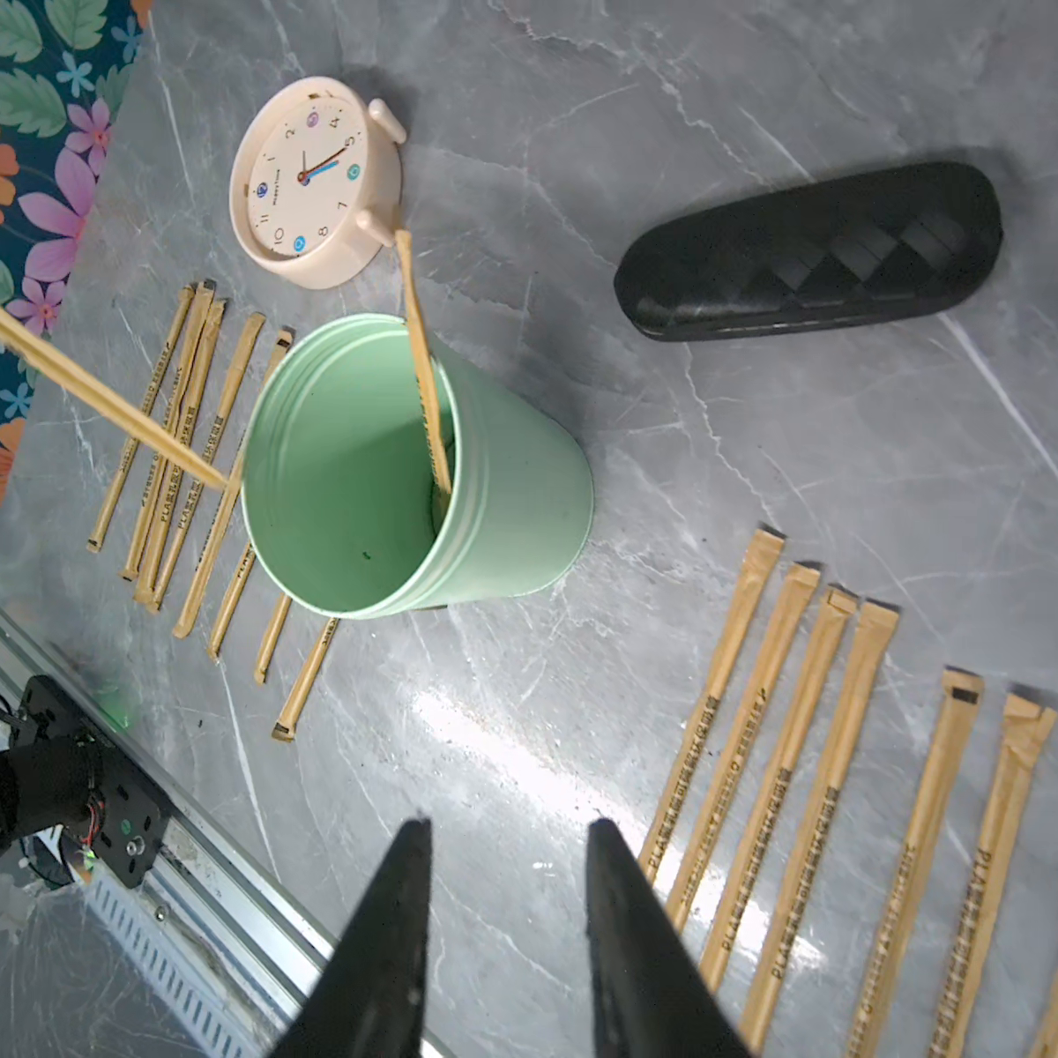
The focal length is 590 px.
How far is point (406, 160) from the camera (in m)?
0.413
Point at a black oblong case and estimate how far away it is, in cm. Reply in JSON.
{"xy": [870, 248], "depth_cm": 25.9}
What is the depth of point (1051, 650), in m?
0.252
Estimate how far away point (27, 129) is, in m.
0.563
